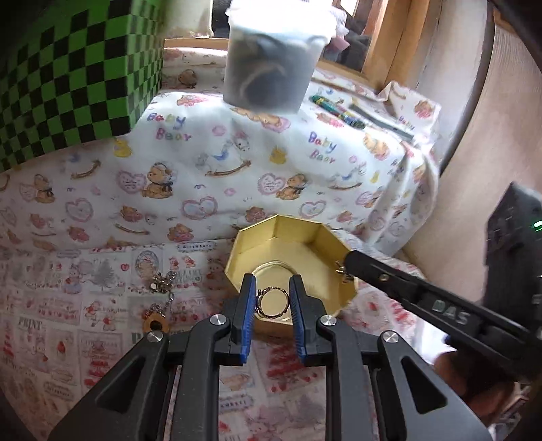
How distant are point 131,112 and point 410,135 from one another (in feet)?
1.104

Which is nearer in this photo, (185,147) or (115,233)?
(185,147)

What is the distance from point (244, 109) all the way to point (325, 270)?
0.185 m

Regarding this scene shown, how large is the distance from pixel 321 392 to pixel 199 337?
14.9 cm

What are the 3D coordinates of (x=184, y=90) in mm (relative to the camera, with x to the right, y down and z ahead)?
(-90, -144, 174)

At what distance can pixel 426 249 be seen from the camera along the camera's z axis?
0.957ft

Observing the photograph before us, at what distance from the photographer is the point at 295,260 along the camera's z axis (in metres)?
0.232

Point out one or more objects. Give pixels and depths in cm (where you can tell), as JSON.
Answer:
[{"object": "gold octagonal tin", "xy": [304, 234], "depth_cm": 24.2}, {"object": "gold chain bracelet", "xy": [272, 302]}, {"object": "green-black checkered box", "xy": [67, 85]}, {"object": "translucent tub", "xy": [274, 57], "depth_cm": 12.1}, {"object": "gold pendant", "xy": [155, 320], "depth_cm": 15.5}]

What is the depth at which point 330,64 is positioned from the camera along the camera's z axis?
24.6 centimetres

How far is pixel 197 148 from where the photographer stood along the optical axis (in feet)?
0.487

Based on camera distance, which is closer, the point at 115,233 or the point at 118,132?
the point at 118,132

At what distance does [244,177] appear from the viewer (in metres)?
0.187

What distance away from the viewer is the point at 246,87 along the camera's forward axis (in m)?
0.142

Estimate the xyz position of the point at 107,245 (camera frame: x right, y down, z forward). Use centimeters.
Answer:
(-19.0, 2.3, 18.9)

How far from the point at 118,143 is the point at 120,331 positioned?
16.3cm

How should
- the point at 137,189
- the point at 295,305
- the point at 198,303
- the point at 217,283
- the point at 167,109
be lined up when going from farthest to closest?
the point at 217,283
the point at 198,303
the point at 137,189
the point at 167,109
the point at 295,305

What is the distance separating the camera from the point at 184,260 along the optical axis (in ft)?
0.677

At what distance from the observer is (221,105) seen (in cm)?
14.2
